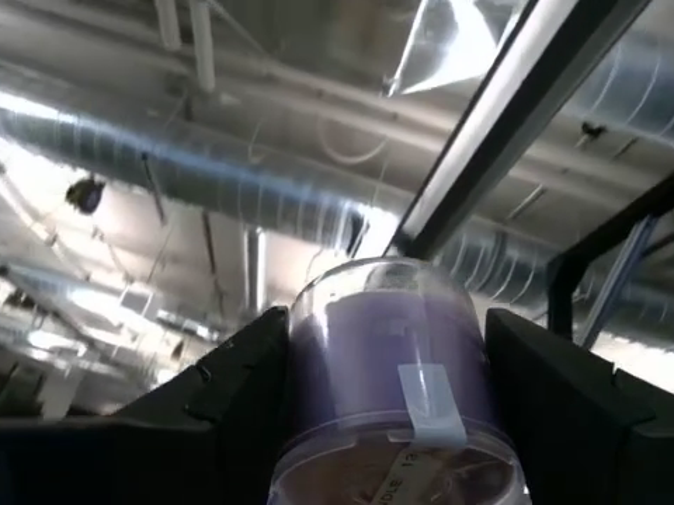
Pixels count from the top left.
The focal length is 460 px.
[request] Please tell me the depth of the point at (x=270, y=198) as seen from the camera. (Unit: feet)
[reply] 9.8 ft
[request] Estimate the camera's range to the point at (x=49, y=333). (Unit: feet)
[reply] 16.1 ft
[request] Range to the point at (x=59, y=307)? (Unit: feet)
[reply] 15.8 ft
[request] the depth at the point at (x=597, y=58)? (Unit: feet)
[reply] 3.4 ft
[request] Please verify whether the lens is less than 18 ft from the point at (x=560, y=176). Reply YES or NO.
[reply] YES
[request] From the camera, how far is the point at (x=357, y=305)? (Unit: feet)
[reply] 0.3 ft
[request] Distance of the point at (x=219, y=198) from the lens? (Unit: feet)
[reply] 9.9 ft
